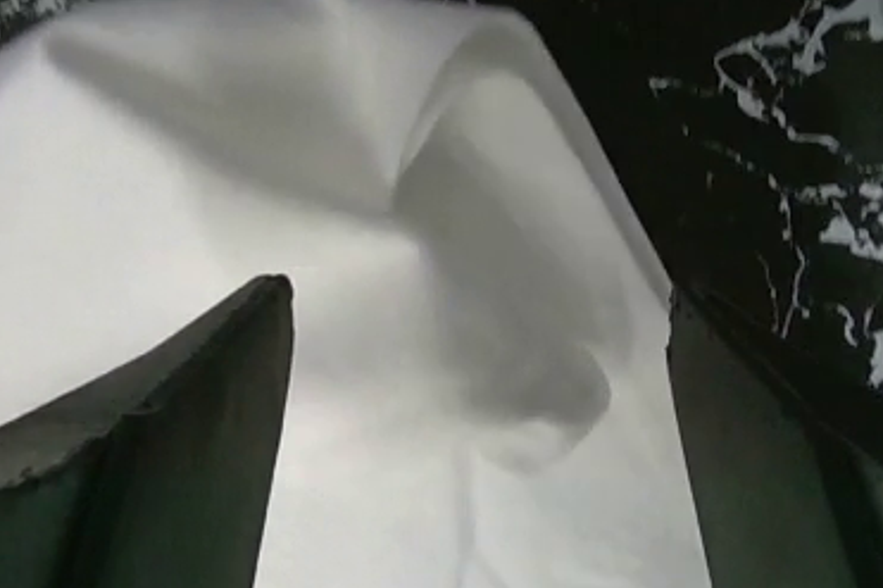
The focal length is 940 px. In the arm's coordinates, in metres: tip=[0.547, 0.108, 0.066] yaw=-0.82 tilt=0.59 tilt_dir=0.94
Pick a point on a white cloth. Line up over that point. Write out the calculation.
White cloth: pixel (484, 572)
Where the gripper would land: (505, 212)
Error right in the picture ≈ -0.006 m
Error up in the picture ≈ -0.097 m
Picture right, in the arm's axes = (cos(yaw), sin(yaw)) = (cos(-0.82), sin(-0.82)) = (0.682, -0.731)
Picture up, in the arm's axes = (-sin(yaw), cos(yaw)) = (0.731, 0.682)
Move = error right × picture right + error up × picture up = -0.006 × (0.682, -0.731) + (-0.097) × (0.731, 0.682) = (-0.075, -0.062) m
Target = tip + move = (0.547, 0.108) + (-0.075, -0.062) = (0.472, 0.046) m
Length of the move = √((-0.075)² + (-0.062)²) = 0.097 m
Lined up already (within 0.02 m)? 0.097 ≥ 0.02, so no
